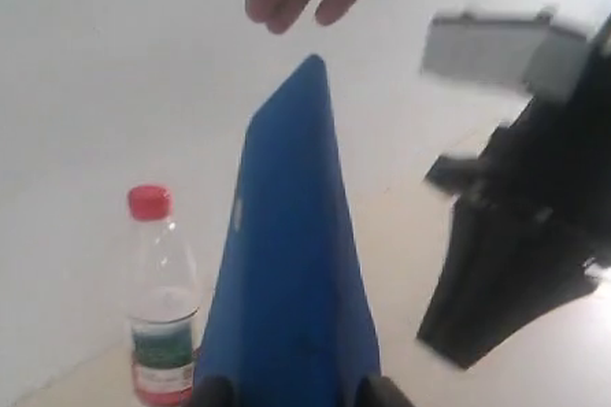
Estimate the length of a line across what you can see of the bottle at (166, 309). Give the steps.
Actual size ≈ 5.5 cm
Edge pixels: (126, 309), (197, 309)
Apparent size = 197 − 126 = 71 px
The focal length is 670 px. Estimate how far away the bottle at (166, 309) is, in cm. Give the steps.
Depth = focal length × actual size ÷ apparent size = 670 × 5.5 ÷ 71 = 51.9 cm
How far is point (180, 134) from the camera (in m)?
0.67
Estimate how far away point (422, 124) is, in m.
1.14
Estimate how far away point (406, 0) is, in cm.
95.4
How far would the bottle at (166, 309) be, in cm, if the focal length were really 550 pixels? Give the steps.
Depth = focal length × actual size ÷ apparent size = 550 × 5.5 ÷ 71 = 42.6 cm
